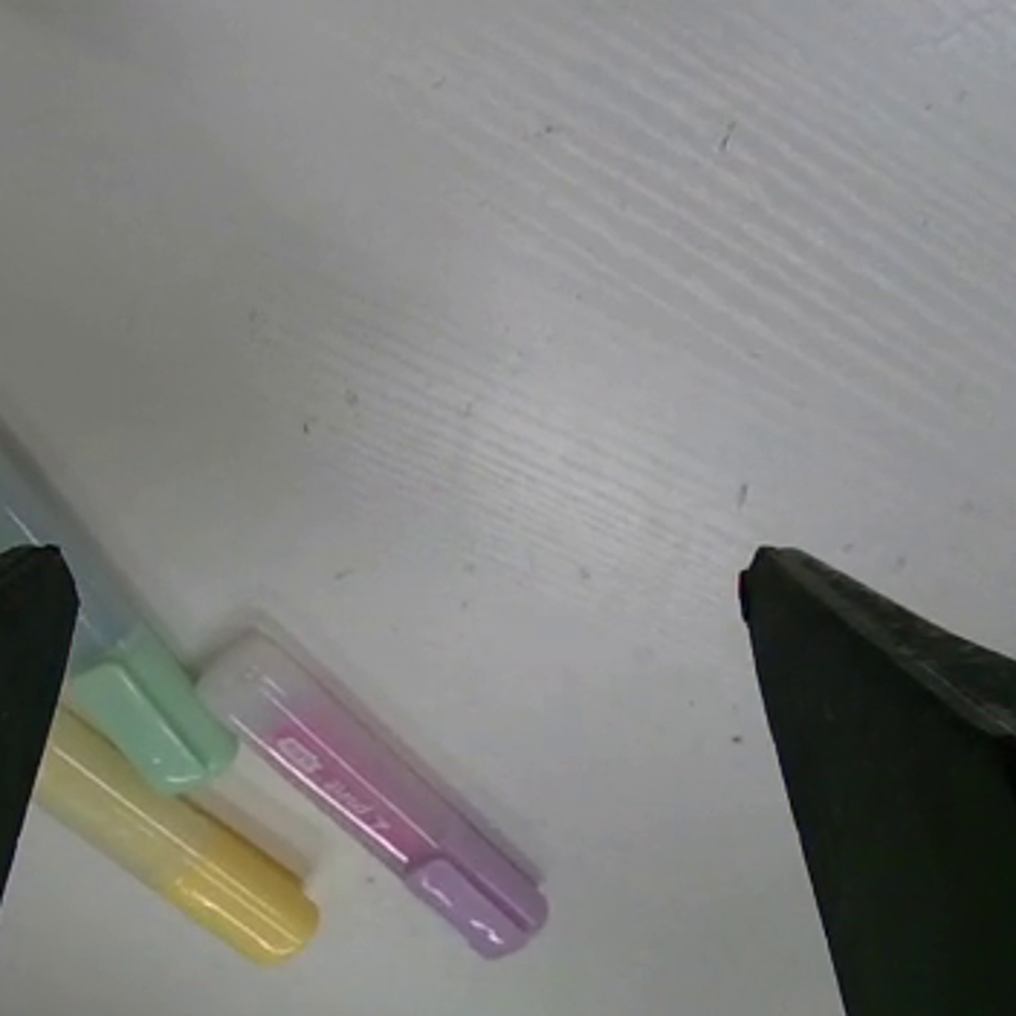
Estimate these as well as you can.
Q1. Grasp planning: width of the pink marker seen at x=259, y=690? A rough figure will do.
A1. 2 cm

